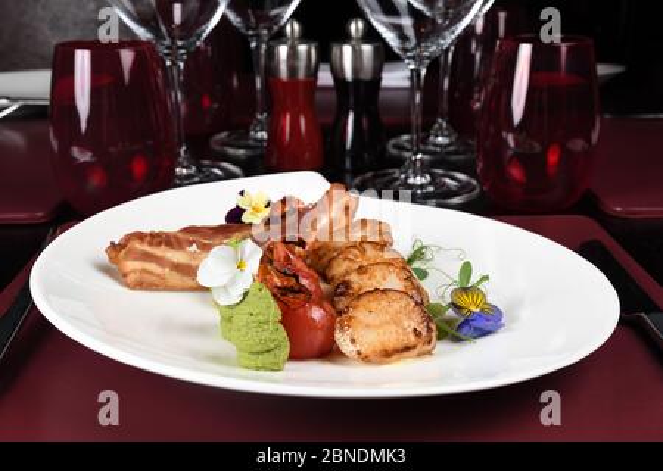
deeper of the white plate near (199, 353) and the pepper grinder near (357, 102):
The pepper grinder.
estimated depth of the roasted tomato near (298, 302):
81 centimeters.
